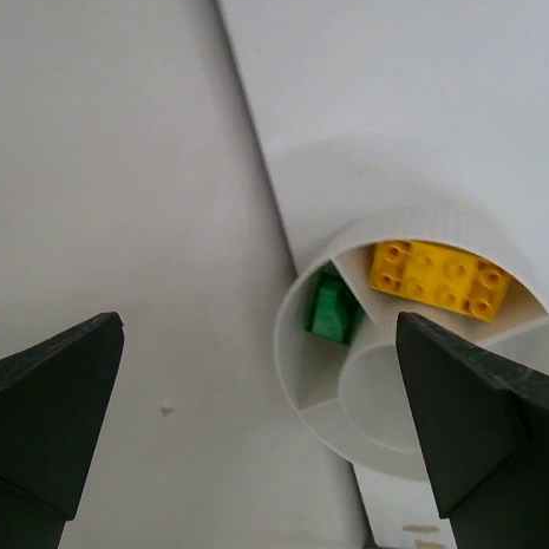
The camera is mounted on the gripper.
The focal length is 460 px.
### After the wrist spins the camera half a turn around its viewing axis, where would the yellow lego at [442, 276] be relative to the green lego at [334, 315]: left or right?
Left

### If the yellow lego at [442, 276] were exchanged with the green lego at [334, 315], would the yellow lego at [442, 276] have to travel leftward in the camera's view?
Yes

